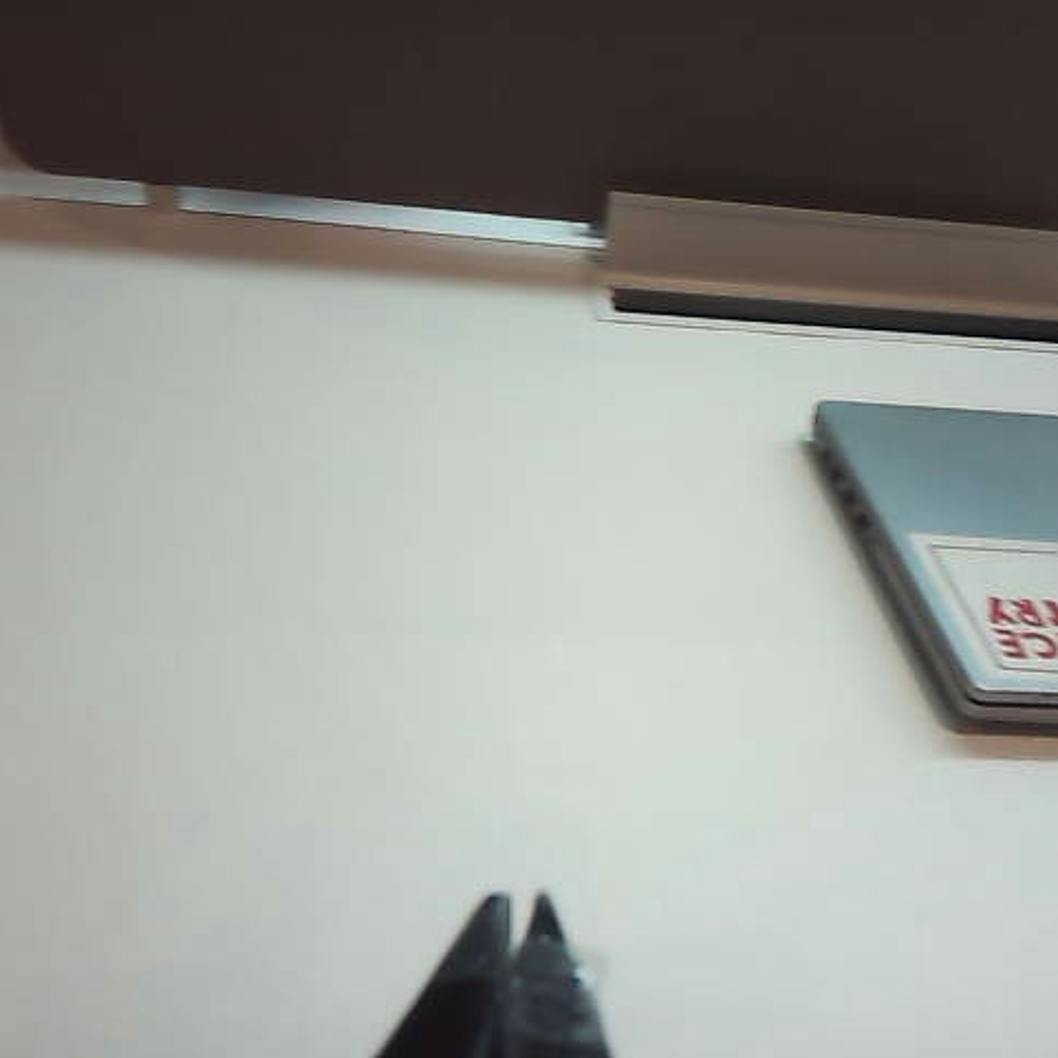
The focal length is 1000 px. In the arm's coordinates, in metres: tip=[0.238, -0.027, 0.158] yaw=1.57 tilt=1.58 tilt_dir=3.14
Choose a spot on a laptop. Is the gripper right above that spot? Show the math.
Laptop: at (1039, 472)
Where the gripper would land: below the picture
Offset right in the picture ≈ 0.218 m
Offset up in the picture ≈ 0.370 m
Picture right, in the arm's axes = (cos(yaw), sin(yaw)) = (cos(1.57), sin(1.57)) = (0.001, 1.000)
Picture up, in the arm's axes = (-sin(yaw), cos(yaw)) = (-1.000, 0.001)
Move = offset right × picture right + offset up × picture up = 0.218 × (0.001, 1.000) + 0.370 × (-1.000, 0.001) = (-0.370, 0.218) m
Target = tip + move = (0.238, -0.027) + (-0.370, 0.218) = (-0.132, 0.191) m
Length of the move = √((-0.370)² + 0.218²) = 0.429 m
Lined up (within 0.02 m)? 0.429 ≥ 0.02, so no
